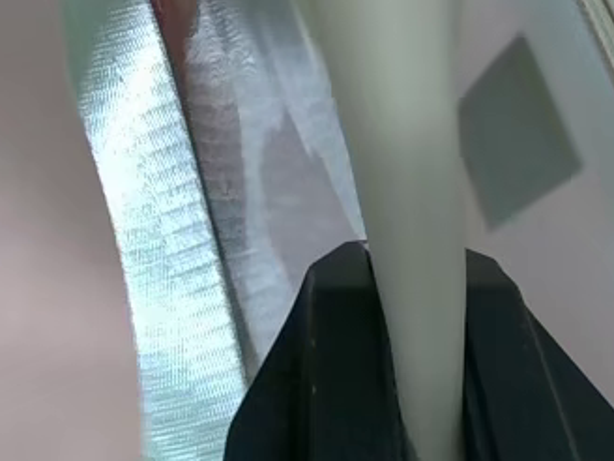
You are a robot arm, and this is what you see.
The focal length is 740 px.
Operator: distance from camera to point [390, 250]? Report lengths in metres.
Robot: 0.071 metres
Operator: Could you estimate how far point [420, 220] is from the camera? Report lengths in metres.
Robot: 0.070 metres
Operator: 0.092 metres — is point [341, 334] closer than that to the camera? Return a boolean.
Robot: true
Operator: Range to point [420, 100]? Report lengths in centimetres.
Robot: 6.8 centimetres
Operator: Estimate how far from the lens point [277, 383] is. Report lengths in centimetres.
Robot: 6.8 centimetres
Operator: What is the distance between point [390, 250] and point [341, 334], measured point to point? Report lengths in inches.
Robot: 0.4 inches
